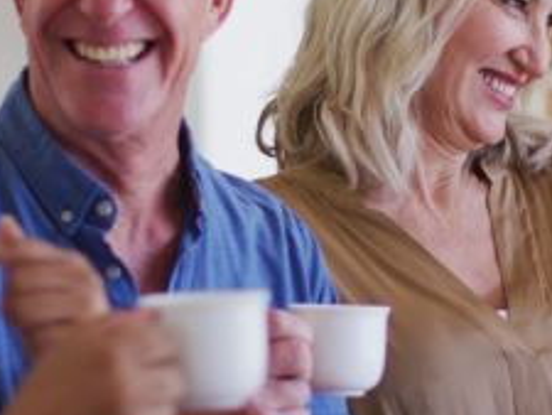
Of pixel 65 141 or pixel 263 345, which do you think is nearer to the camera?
pixel 263 345

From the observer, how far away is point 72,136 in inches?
96.3

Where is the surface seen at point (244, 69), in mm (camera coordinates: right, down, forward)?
(-67, -290, 5194)

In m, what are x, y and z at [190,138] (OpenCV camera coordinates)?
(-0.09, -0.07, 2.49)

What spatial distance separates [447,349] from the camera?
9.01 ft

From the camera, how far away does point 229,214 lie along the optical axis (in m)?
2.51

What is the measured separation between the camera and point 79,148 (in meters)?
2.45

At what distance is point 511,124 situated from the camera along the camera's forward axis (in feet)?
10.1

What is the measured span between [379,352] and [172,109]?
0.48 m

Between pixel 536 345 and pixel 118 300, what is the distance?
2.08ft

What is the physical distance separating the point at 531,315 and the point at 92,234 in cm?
67

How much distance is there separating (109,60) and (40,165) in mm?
129

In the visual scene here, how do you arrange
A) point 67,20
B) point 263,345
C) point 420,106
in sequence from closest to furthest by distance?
point 263,345, point 67,20, point 420,106

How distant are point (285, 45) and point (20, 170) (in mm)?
2902

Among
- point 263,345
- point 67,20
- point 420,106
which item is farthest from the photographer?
point 420,106

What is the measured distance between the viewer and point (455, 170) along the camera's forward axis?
9.69 ft

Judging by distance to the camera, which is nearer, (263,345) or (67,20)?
(263,345)

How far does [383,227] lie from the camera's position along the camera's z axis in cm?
281

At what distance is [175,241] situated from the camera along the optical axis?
8.08ft

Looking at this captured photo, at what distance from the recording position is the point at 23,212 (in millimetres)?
2368

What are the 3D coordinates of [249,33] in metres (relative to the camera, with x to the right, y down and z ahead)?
(-0.06, -0.37, 5.23)

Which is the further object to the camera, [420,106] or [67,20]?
[420,106]

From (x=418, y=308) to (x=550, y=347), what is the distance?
174 millimetres
